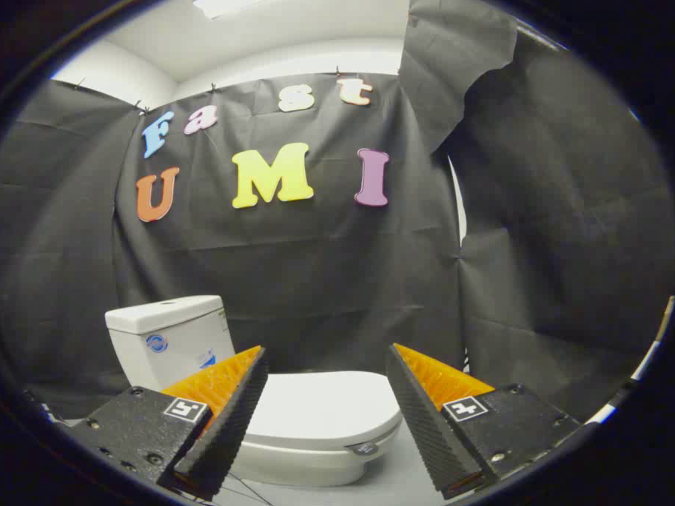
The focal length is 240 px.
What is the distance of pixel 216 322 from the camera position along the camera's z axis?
21.53 inches

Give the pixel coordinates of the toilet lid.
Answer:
[323, 408]

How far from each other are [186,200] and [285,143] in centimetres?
52.2

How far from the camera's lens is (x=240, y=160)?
0.894 m

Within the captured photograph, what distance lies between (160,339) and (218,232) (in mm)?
638

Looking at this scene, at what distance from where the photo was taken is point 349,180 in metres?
0.906

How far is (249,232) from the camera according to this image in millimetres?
879

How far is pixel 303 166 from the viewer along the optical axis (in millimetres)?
899

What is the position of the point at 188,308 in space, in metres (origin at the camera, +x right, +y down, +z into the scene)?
(-0.326, 0.139, 0.434)

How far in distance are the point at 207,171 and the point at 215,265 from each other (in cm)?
48.7

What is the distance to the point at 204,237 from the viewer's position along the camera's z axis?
87.1 cm

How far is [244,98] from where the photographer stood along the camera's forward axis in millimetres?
919

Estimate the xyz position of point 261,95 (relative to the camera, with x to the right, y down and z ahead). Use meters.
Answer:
(-0.386, -0.952, 0.924)

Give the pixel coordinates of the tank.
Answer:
(168, 334)

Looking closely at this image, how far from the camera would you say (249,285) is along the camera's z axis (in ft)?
2.856

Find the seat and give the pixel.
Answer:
[301, 456]

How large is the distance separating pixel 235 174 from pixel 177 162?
0.378 metres
